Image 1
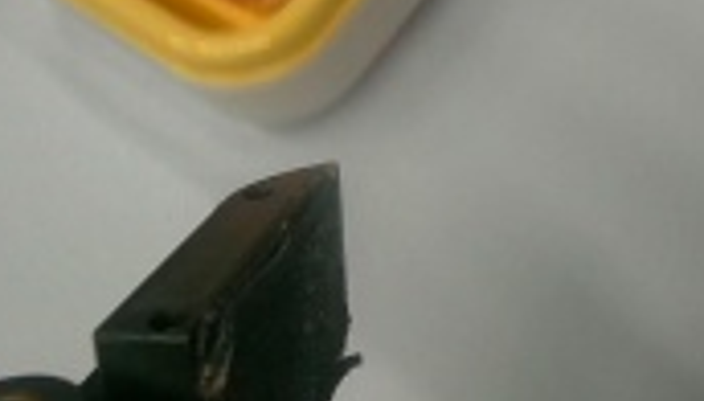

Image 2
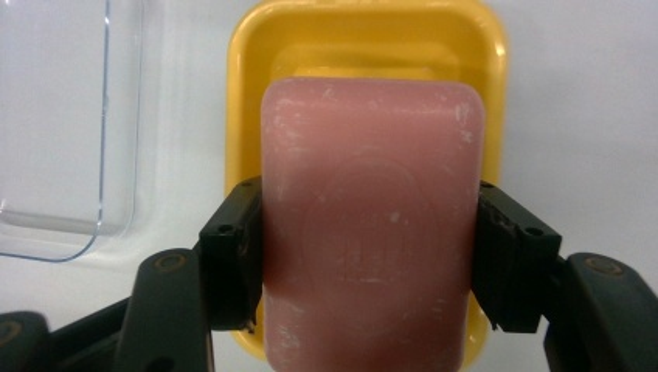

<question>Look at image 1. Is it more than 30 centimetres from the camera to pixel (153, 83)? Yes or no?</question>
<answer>no</answer>
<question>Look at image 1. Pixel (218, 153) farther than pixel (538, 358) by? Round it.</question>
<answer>Depth difference is 4 centimetres.</answer>
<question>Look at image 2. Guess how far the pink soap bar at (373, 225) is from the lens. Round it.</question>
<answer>7 centimetres, roughly.</answer>
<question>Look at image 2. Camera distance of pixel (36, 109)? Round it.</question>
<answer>Estimated at 17 centimetres.</answer>
